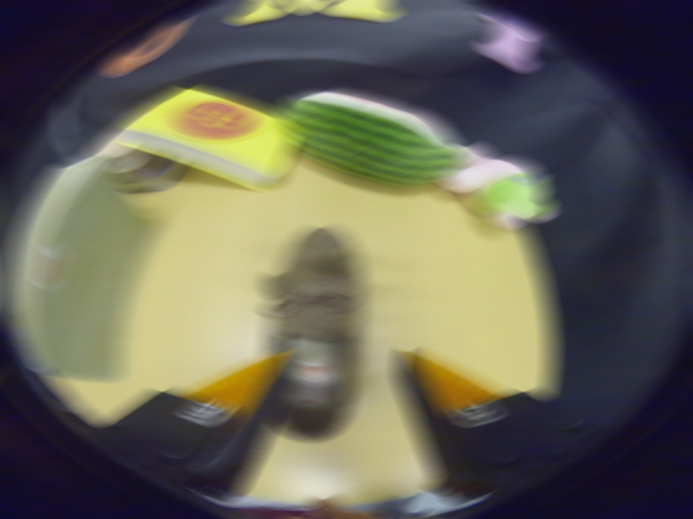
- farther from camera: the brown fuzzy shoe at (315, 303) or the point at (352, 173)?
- the point at (352, 173)
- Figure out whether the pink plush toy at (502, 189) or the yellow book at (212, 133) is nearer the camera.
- the yellow book
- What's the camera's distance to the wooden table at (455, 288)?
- 28.8 centimetres
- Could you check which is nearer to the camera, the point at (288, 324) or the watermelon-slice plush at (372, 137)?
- the point at (288, 324)
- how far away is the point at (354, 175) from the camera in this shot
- 36.2 centimetres
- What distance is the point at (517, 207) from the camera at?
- 29.7 centimetres
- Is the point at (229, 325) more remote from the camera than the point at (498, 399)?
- yes
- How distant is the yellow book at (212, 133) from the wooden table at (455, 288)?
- 42.7 centimetres
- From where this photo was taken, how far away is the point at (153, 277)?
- 22.1 centimetres
